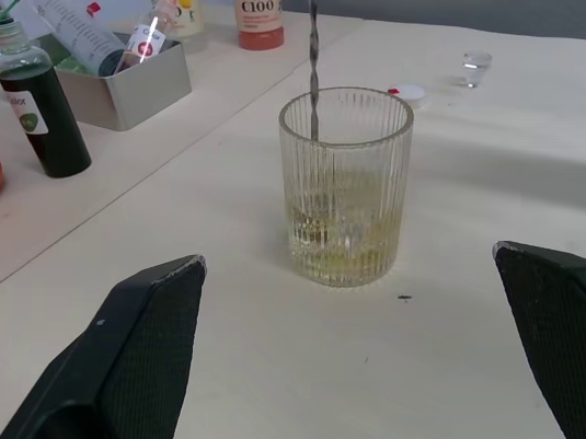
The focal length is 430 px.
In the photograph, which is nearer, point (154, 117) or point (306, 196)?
point (306, 196)

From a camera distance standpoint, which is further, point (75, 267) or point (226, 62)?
point (226, 62)

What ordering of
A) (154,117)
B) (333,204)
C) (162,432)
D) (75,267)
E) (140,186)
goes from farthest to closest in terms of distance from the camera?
(154,117) → (140,186) → (75,267) → (333,204) → (162,432)

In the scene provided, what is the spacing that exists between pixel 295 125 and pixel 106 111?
10.53 inches

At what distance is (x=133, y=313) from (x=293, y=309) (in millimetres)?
178

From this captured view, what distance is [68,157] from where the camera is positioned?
36.4cm

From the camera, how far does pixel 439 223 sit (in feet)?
0.937

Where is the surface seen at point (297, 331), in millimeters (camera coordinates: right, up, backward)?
(2, -59, -229)

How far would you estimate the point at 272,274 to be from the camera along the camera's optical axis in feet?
0.868

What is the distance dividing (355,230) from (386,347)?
0.062m

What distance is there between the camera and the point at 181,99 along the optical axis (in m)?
0.478

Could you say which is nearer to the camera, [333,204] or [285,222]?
[333,204]

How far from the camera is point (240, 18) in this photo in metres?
0.569

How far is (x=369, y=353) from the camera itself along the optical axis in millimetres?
214

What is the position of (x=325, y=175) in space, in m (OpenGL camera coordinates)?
(0.016, 0.021, -0.209)

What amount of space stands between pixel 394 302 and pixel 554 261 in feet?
0.545

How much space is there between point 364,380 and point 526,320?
12.8 centimetres

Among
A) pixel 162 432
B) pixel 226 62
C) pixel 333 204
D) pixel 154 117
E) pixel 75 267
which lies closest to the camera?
pixel 162 432

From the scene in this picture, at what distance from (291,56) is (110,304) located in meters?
0.539

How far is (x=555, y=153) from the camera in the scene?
1.125 ft

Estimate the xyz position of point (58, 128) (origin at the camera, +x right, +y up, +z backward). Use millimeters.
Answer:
(-187, 73, -349)

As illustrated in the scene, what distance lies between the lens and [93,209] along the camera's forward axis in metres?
0.332

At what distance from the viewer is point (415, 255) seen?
10.45 inches
